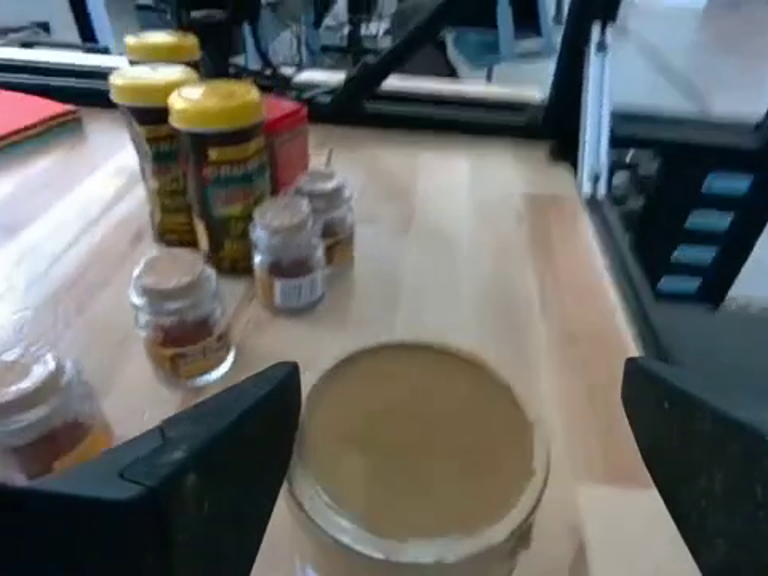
required TCP move to reach the lid seen at 143,82 ... 15.9 cm to the left, then 6.7 cm up, then 20.9 cm forward.
the tan-lidded spice jar seen at 29,410 offset from gripper (L/R) ... 14.4 cm to the left.
EE vertical move in image to aim at the tan-lidded spice jar seen at 29,410 ... Down.
